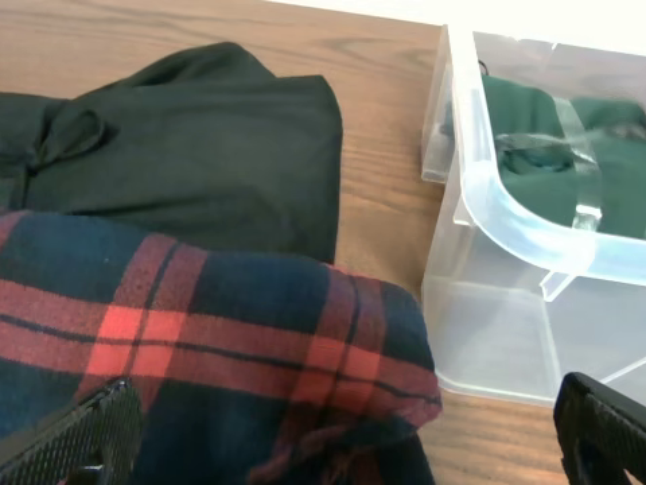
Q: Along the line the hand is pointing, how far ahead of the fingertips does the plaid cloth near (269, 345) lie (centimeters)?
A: 6.6
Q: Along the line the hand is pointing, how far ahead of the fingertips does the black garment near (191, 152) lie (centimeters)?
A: 17.7
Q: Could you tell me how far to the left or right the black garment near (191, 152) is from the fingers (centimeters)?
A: 8.4 left
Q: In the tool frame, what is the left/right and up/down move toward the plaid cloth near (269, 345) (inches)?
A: 1.0 left, 1.5 down
